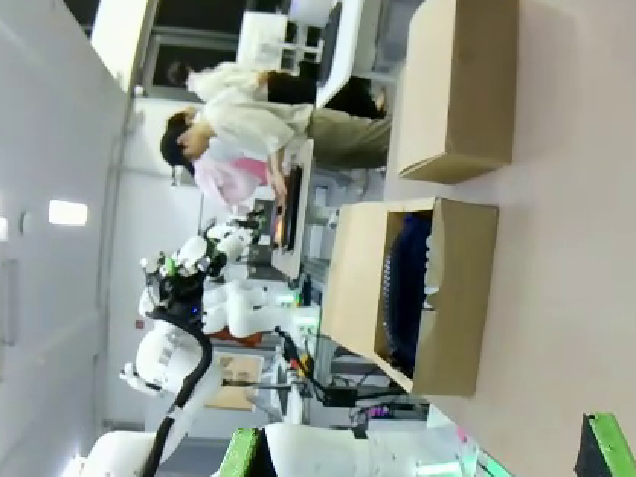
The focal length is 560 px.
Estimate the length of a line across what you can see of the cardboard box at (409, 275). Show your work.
Physical size ≈ 24.5 cm
Edges: (394, 380), (420, 200)
Size in pixels = √((420 - 394)² + (380 - 200)²) = 182 px
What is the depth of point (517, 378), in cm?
59.7
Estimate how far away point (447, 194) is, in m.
0.83
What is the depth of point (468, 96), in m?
0.63
